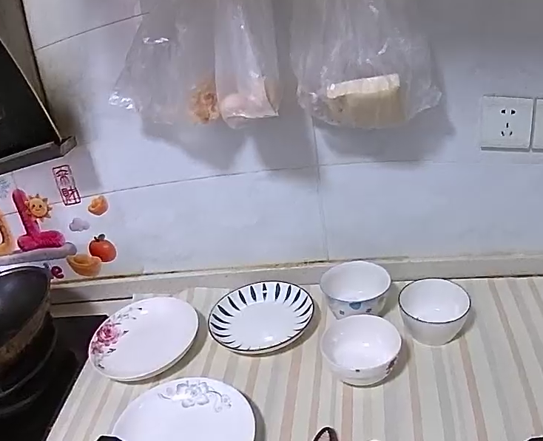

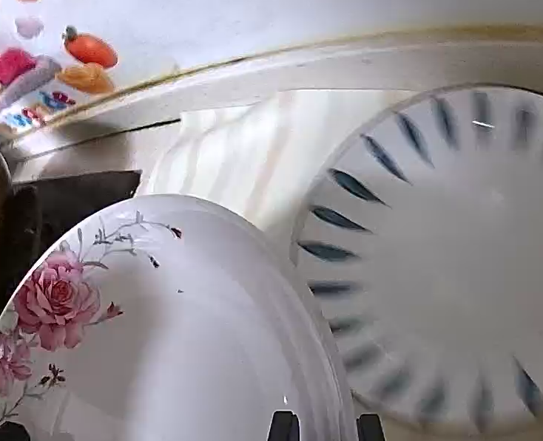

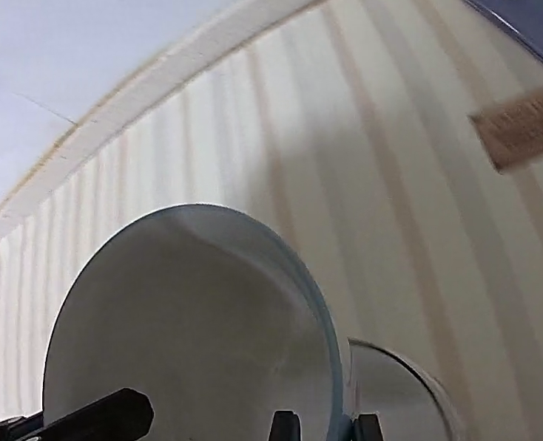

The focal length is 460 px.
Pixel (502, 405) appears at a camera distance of 0.200m.
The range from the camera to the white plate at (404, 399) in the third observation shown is 0.142m.
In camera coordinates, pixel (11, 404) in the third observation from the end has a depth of 0.636m.
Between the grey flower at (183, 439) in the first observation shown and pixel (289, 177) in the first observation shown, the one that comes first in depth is the grey flower at (183, 439) in the first observation shown.
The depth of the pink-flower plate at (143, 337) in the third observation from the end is 0.778m.
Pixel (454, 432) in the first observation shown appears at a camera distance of 0.499m.
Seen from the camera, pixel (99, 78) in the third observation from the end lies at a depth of 0.696m.
